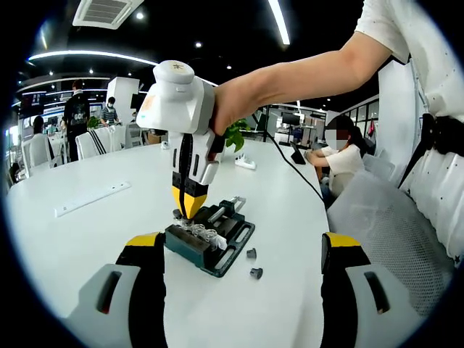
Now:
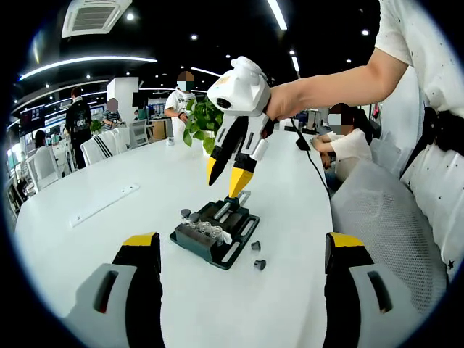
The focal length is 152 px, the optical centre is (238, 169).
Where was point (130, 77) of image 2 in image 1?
[132, 78]
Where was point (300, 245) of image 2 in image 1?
[298, 253]
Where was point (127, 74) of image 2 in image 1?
[129, 75]
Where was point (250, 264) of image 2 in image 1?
[246, 272]
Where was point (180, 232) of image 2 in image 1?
[171, 233]
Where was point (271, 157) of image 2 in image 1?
[267, 168]
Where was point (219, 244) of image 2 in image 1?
[213, 249]
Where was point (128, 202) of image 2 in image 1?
[118, 199]
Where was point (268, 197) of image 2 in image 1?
[263, 205]
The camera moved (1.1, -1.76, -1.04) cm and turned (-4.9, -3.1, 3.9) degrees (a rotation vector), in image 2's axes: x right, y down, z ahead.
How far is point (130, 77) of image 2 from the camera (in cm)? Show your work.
Same point in image 1: (132, 78)
Lens distortion: too large to triangulate
Estimated depth ≈ 303.0 cm
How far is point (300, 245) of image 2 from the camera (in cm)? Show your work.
Same point in image 1: (298, 253)
Lens distortion: too large to triangulate
Estimated depth ≈ 22.4 cm
